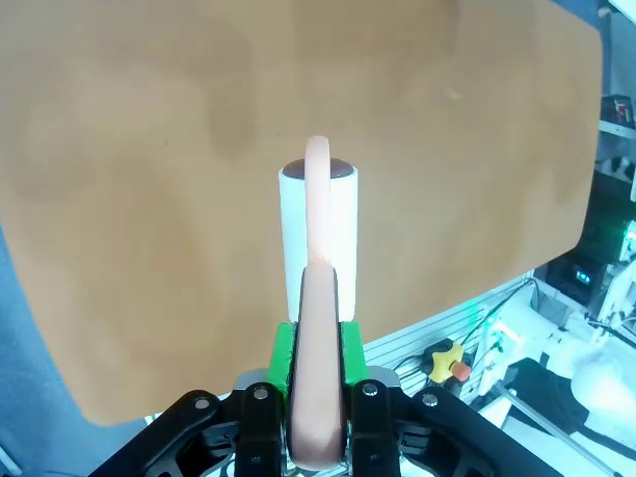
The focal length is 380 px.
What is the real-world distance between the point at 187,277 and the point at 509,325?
2.747ft

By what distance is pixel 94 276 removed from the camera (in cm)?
34.2

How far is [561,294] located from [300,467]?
7.835 feet

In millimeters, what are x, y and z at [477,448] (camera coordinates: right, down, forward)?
(41, 53, 79)

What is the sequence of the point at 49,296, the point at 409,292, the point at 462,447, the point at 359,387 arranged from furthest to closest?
the point at 409,292 > the point at 49,296 > the point at 359,387 > the point at 462,447

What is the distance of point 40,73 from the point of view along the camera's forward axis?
9.90 inches

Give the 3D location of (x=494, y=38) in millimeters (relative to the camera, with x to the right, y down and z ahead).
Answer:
(275, -311, 486)

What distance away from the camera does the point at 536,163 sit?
2.109 feet

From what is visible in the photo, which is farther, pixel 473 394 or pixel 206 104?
pixel 473 394

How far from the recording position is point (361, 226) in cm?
48.5

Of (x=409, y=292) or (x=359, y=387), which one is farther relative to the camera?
(x=409, y=292)

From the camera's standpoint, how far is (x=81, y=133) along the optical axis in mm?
292

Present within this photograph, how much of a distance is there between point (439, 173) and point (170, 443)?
0.507 meters

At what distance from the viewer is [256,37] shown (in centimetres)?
33.9

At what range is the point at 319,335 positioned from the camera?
0.127 m

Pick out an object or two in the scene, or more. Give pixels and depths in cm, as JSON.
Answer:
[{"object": "table", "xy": [168, 146], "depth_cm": 33.9}, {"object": "roller", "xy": [318, 234], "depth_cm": 16.8}]

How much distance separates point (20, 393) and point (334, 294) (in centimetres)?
157.6

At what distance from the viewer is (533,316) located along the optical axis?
875 millimetres
